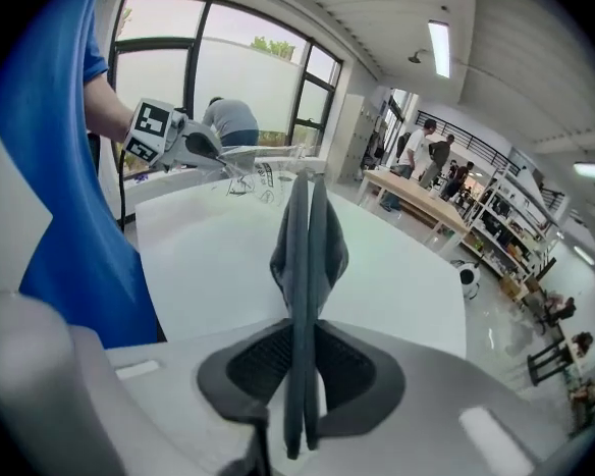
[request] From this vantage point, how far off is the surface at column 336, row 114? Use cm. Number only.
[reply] 254.3
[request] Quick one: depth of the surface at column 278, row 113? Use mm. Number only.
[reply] 2138
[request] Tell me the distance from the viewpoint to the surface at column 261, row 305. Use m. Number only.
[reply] 0.194
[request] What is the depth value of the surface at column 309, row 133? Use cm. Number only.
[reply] 275.5
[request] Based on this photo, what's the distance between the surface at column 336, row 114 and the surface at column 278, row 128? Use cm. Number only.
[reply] 125.2
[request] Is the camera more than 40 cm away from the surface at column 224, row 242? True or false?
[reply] False
